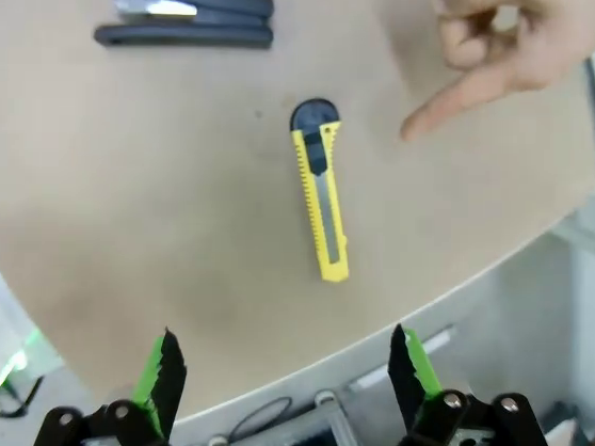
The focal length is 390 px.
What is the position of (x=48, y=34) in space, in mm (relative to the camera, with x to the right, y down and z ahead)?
(-185, -143, 224)

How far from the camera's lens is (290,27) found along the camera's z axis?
0.850ft

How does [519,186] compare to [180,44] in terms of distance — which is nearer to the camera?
[180,44]

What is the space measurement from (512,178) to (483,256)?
80 millimetres

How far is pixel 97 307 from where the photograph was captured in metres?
0.290

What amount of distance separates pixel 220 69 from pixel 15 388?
0.500 metres

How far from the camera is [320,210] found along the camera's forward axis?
298mm

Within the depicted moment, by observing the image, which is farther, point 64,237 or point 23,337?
point 23,337

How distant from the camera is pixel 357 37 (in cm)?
27.0

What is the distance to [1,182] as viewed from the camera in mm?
245

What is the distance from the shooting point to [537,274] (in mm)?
1507

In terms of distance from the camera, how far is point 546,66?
0.523 ft

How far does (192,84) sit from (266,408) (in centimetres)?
138.2

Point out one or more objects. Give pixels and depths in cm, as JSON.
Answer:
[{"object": "knife", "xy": [321, 202], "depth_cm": 29.6}, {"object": "stapler", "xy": [188, 24], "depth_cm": 21.9}]

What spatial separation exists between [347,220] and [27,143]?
26.2 cm

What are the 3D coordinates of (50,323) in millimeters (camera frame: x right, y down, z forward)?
(-216, 88, 284)

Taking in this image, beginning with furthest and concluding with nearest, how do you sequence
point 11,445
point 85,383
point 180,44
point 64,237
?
point 11,445, point 85,383, point 64,237, point 180,44

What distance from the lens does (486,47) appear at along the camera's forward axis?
19.3cm
